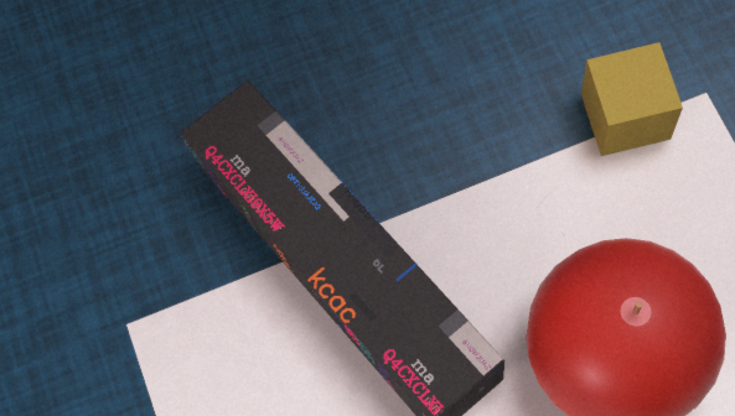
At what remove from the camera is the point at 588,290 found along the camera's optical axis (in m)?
0.450

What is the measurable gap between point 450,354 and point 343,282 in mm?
57

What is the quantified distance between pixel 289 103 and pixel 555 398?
210 millimetres

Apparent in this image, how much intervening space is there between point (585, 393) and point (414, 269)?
0.094 meters

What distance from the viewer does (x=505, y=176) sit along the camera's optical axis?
550mm

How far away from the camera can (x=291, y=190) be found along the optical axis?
0.513 m

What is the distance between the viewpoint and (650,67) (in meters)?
0.524

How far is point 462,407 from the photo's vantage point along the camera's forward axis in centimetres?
49.4

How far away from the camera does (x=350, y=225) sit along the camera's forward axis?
504 mm

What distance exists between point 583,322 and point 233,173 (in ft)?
0.577

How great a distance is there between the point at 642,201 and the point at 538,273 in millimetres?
62

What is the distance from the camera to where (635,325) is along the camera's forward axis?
0.439 metres

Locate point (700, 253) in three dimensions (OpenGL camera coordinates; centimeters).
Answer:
(15.7, -2.1, -52.6)

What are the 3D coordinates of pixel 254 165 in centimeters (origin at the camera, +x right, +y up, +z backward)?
(-5.2, 2.0, -52.0)

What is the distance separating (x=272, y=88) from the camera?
1.902 feet

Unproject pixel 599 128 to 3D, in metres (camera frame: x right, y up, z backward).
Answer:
(0.111, 0.038, -0.537)

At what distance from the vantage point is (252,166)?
0.519 metres
